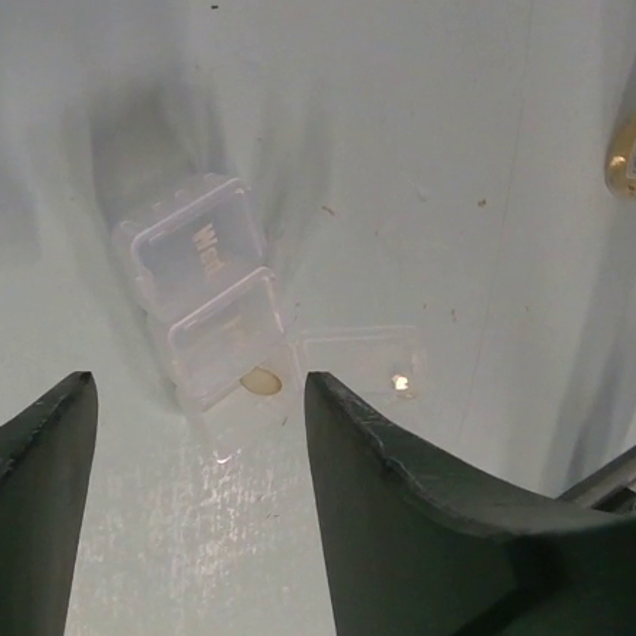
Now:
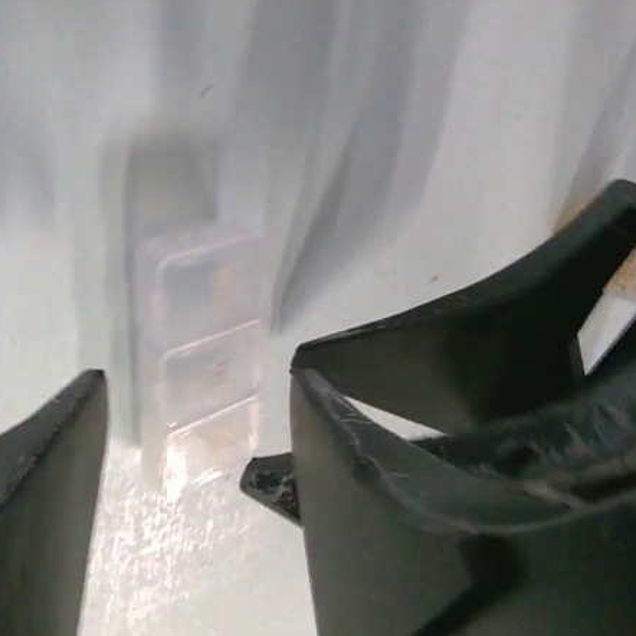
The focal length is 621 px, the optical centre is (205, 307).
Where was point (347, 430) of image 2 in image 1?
on the gripper
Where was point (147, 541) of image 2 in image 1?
[207, 492]
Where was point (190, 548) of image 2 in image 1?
[252, 500]
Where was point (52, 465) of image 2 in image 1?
on the gripper
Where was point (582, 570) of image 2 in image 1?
on the gripper
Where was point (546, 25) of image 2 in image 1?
out of view
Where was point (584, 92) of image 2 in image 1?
out of view
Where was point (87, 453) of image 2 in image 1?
on the gripper
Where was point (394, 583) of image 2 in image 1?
on the gripper
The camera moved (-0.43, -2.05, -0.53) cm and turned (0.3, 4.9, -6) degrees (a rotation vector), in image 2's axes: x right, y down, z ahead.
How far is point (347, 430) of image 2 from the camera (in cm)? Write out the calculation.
In image 1: it moves with the camera, so can't triangulate
Depth ≈ 10.4 cm
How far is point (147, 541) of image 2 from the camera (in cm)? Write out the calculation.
In image 1: (207, 492)
Lens distortion: small
With the camera's turn undone = (207, 492) rotated by (-0.3, -4.9, 6) degrees = (134, 493)
Parallax in y = 493 − 541 = -48 px
Pixels from centre = 493 − 307 = 186 px
Depth = (focal length × move down − pixels from centre × move ahead) / parallax = (621 × (-2.05) − 186 × (-0.53)) / (-48) = (-1273.05 − (-98.58)) / (-48) = -1174.47 / (-48) = 24.5 cm
